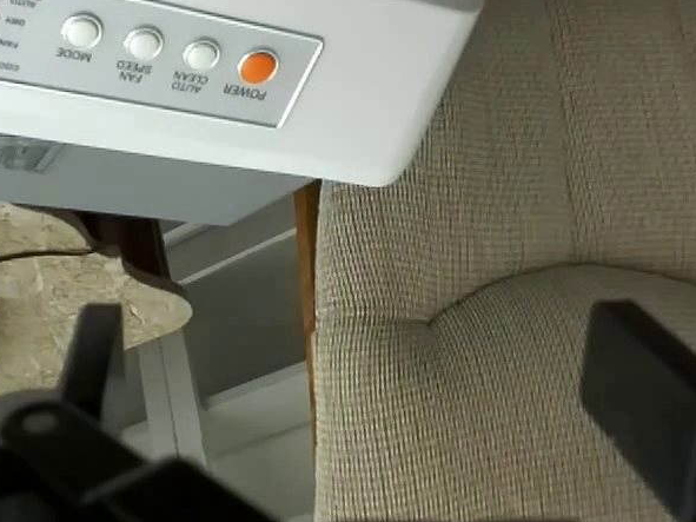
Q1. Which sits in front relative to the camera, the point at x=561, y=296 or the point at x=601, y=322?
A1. the point at x=601, y=322

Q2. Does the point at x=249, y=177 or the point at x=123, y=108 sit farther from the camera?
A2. the point at x=249, y=177

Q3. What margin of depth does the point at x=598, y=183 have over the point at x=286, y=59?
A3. approx. 50.6 cm

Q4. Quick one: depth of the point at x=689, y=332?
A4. approx. 83.3 cm

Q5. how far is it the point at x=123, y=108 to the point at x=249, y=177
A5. approx. 11.3 cm

